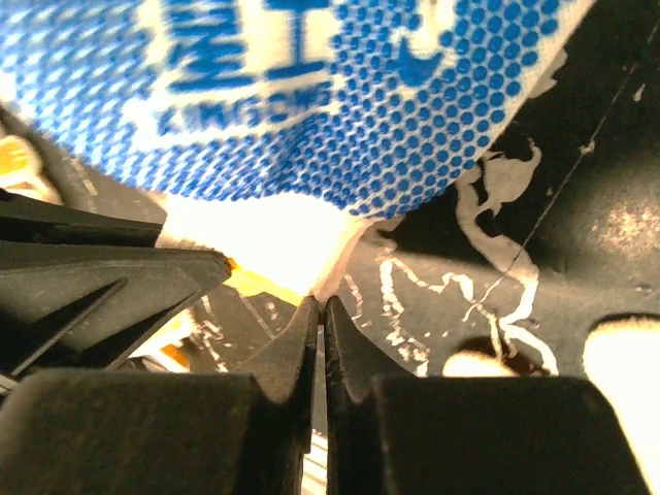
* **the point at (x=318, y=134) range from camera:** 0.097 metres
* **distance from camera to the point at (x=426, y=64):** 0.087 metres
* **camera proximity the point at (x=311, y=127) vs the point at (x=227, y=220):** the point at (x=311, y=127)
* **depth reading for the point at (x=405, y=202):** 0.109 metres
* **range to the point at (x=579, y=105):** 0.097 metres
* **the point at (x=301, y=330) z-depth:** 0.105 metres
